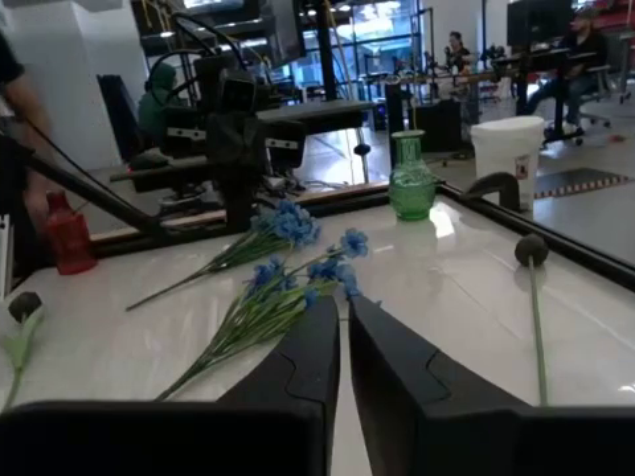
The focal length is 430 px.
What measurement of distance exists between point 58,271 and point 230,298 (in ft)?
1.118

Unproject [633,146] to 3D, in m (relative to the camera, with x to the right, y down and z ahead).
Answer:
(2.985, -0.870, 4.149)

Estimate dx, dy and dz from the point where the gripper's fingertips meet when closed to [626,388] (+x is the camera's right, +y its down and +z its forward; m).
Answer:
(0.207, 0.085, 0.193)

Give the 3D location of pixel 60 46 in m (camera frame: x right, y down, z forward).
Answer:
(-2.897, -2.151, 4.723)

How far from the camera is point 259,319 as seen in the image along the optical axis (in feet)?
1.445

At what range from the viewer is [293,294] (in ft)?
1.519

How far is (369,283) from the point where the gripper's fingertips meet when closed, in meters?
0.397

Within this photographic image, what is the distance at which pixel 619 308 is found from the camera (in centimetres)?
39.3

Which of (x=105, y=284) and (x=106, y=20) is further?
(x=106, y=20)

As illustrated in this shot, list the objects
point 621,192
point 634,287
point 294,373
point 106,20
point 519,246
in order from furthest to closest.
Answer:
1. point 106,20
2. point 621,192
3. point 519,246
4. point 634,287
5. point 294,373

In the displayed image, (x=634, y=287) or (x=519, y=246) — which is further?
(x=519, y=246)

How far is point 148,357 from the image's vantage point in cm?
41.4

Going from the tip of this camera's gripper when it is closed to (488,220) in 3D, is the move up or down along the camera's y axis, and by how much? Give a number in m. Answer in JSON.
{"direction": "up", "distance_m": 0.045}

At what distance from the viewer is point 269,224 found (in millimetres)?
629

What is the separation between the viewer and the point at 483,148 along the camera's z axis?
9.728 feet

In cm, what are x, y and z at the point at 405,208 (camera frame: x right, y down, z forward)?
(13.6, -4.6, 67.6)

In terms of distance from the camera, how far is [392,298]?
18.30 inches

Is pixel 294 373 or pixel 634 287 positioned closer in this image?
pixel 294 373

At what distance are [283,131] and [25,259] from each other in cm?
48.5

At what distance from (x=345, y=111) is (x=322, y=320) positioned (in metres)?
1.202

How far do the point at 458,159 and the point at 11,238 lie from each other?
450.7cm

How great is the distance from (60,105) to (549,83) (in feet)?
17.663

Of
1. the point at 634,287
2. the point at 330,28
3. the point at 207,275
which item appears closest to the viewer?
the point at 634,287

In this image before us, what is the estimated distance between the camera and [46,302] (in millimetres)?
577

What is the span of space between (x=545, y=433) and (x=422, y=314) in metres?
0.406

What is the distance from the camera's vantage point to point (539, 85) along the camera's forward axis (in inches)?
183.11

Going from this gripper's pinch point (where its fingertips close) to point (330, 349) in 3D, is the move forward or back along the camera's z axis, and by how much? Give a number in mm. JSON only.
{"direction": "back", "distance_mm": 35}
